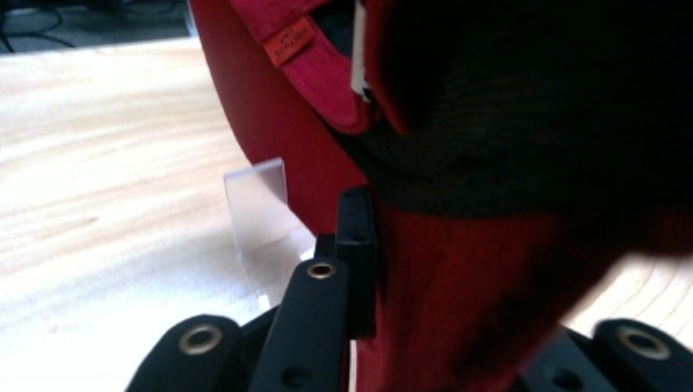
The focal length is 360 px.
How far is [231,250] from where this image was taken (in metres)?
0.27

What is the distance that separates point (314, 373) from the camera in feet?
0.17

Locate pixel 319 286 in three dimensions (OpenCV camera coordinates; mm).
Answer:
(-5, 17, 68)

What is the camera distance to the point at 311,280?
0.07 m

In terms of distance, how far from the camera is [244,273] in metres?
0.26

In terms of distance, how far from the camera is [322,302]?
6.4cm

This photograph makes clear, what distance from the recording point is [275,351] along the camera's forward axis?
0.176ft

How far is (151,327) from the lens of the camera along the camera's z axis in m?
0.19

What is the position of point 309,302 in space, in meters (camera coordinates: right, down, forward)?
(-0.007, 0.019, 0.064)

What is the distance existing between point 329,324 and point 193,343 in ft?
0.07

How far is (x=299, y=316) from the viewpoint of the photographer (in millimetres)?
61

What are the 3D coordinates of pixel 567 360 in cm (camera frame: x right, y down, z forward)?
(3.3, 2.5, 5.3)

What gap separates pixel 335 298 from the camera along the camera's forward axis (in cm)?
6.5
